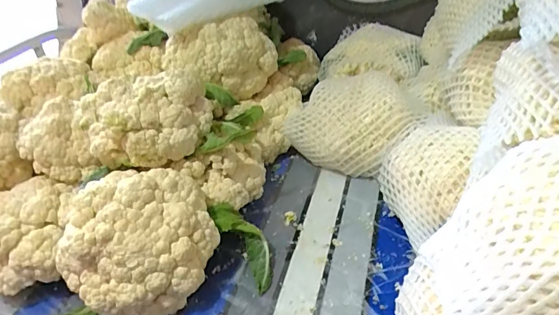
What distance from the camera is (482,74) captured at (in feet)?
1.82

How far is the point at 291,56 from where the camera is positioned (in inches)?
33.46

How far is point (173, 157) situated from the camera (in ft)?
1.85

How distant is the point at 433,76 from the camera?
688 mm

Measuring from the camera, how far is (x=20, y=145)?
582 millimetres

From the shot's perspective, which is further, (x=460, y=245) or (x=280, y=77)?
(x=280, y=77)

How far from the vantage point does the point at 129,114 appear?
0.53 m

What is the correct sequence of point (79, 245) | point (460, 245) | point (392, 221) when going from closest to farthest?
point (460, 245)
point (79, 245)
point (392, 221)

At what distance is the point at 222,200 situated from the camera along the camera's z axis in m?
0.58

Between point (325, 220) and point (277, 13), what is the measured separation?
0.47 metres

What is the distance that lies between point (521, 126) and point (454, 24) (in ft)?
0.84

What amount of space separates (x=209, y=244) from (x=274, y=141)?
259 millimetres

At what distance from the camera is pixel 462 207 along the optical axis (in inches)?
14.43

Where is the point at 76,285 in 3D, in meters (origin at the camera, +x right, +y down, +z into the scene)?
(-0.244, 0.153, 0.499)

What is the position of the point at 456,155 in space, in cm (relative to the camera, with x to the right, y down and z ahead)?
(22.6, -0.3, 52.9)

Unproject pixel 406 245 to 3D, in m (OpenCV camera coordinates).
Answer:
(0.177, 0.122, 0.577)

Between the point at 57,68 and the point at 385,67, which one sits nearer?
the point at 57,68

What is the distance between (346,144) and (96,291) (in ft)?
1.32

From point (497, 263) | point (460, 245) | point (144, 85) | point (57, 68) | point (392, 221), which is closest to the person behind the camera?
point (497, 263)

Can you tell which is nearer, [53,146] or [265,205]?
[53,146]

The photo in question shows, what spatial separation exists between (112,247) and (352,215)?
340 millimetres

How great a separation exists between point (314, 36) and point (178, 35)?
0.38 m

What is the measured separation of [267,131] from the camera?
2.397 ft
